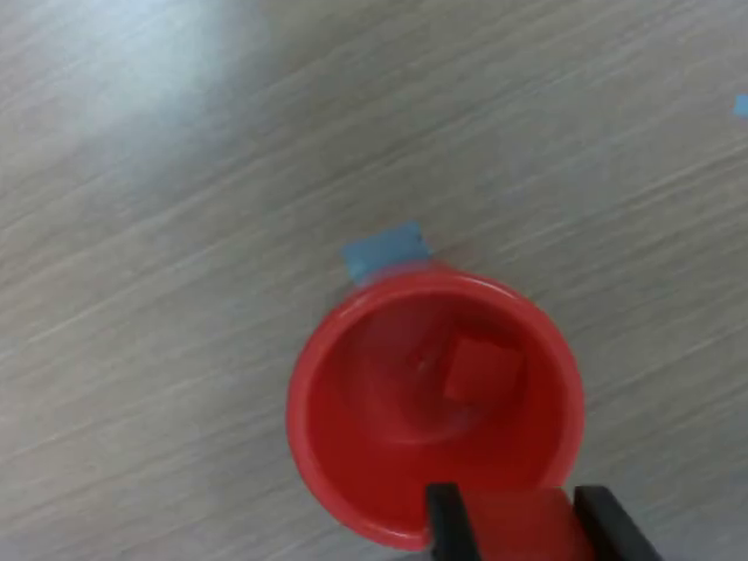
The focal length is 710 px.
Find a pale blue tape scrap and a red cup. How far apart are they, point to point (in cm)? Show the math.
Pale blue tape scrap: at (399, 246), depth ≈ 29.2 cm
Red cup: at (437, 376), depth ≈ 29.7 cm
Difference in the image plane ≈ 5.7 cm
Depth difference = 29.7 − 29.2 = 0.5 cm
Straight-line distance = √(difference in the image plane² + depth difference²) = √(5.7² + 0.5²) = 5.7 cm
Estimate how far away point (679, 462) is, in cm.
31.5
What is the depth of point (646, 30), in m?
0.278
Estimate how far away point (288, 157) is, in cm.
28.3
